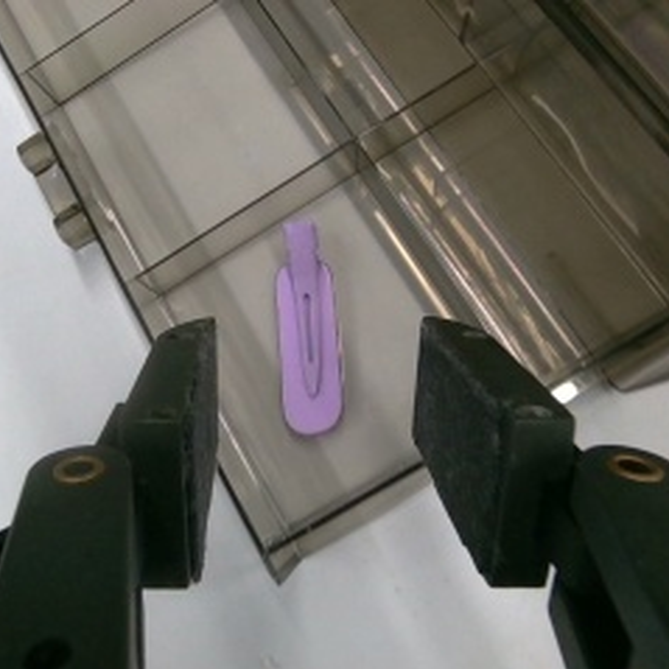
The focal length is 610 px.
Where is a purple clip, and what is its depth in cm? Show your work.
Position in the image: (309, 342)
Endpoints: (302, 221), (315, 431)
Size in the image = √((315 − 302)² + (431 − 221)²) = 210 px
Physical size ≈ 5.4 cm
Distance from the camera = focal length × physical size ÷ size in the image = 610 × 5.4 ÷ 210 = 15.7 cm
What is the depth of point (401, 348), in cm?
15.4
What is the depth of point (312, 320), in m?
0.155
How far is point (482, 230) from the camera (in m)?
0.156
